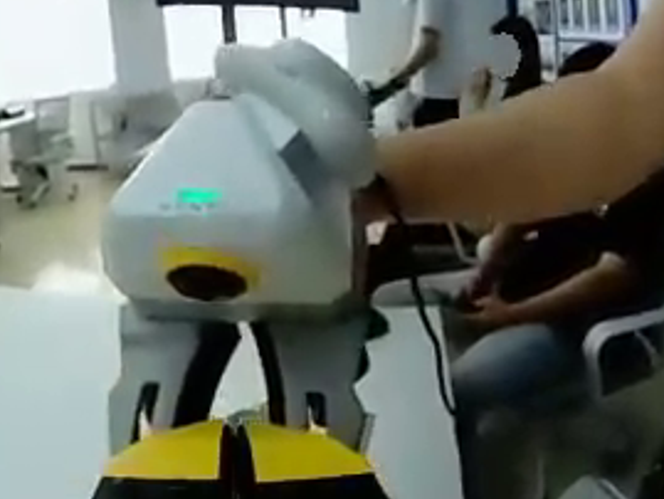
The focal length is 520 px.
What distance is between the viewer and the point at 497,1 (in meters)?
4.183

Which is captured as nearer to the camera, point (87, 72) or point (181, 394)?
point (181, 394)

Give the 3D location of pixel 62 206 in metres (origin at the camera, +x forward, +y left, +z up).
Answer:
(4.053, 2.296, 0.333)

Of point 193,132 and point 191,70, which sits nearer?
point 193,132

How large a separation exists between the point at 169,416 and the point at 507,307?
1086 mm

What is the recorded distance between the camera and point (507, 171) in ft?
0.916

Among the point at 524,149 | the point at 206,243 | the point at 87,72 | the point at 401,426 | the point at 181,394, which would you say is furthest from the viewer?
the point at 87,72

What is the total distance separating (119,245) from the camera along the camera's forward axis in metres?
0.136

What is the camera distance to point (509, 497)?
44.40 inches

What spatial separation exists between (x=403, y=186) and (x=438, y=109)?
87.70 inches

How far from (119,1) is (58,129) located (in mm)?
1421

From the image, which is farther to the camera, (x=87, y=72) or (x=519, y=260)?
(x=87, y=72)

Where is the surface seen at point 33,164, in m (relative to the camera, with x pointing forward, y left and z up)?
(4.065, 2.645, 0.716)

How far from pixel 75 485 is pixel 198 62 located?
4.646 metres

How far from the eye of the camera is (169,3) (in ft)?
2.277

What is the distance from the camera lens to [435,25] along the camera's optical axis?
86.43 inches

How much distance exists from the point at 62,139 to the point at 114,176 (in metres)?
0.668

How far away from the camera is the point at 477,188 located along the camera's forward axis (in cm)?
28.4

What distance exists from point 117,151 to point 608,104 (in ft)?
16.306

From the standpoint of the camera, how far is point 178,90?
14.799 feet

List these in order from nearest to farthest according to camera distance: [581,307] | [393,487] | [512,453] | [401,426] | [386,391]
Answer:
[393,487] → [401,426] → [386,391] → [581,307] → [512,453]

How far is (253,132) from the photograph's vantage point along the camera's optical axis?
0.143 m

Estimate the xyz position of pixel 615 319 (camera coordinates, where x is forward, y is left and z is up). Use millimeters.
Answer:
(1021, -628, -170)
